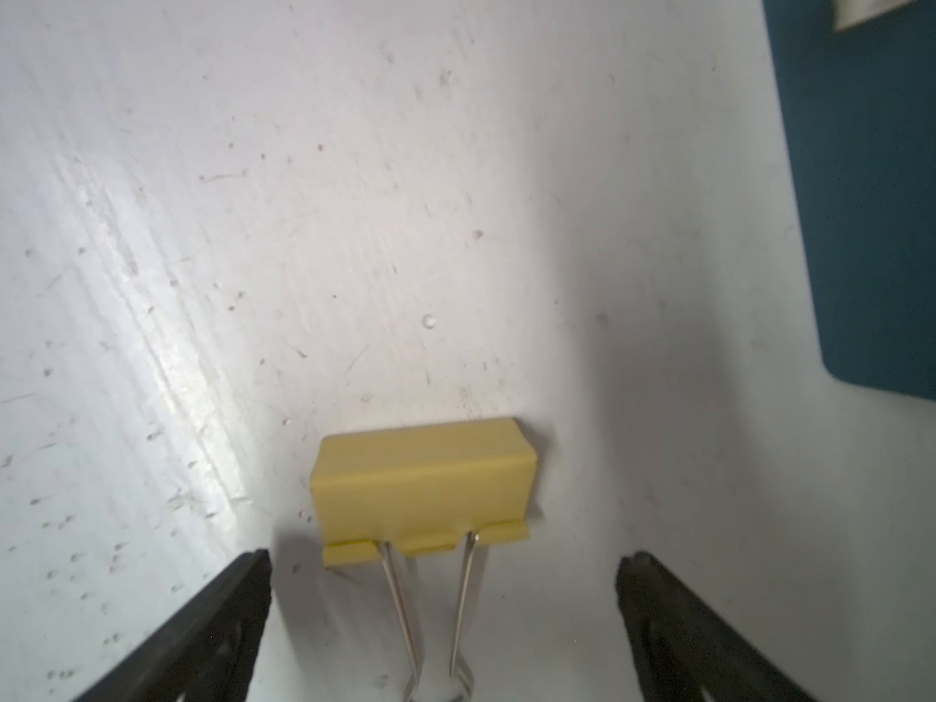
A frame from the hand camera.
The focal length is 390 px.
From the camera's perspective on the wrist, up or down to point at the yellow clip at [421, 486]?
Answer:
up
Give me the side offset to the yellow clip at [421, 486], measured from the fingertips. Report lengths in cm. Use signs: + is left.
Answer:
0.5
